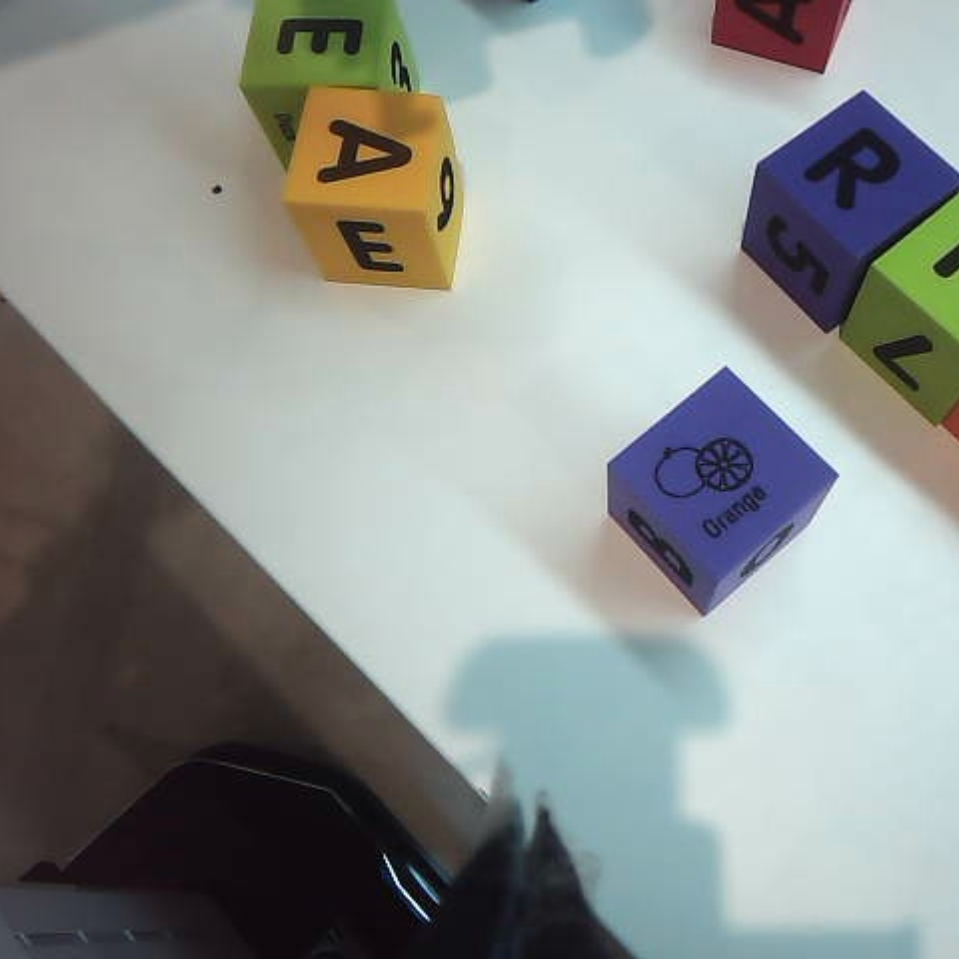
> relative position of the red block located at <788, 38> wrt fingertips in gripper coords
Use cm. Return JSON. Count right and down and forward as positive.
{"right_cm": 7.5, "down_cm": -3.8, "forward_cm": 36.0}
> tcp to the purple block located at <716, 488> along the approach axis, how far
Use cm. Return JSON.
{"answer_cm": 17.4}
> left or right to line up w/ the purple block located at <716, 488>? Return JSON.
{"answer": "right"}
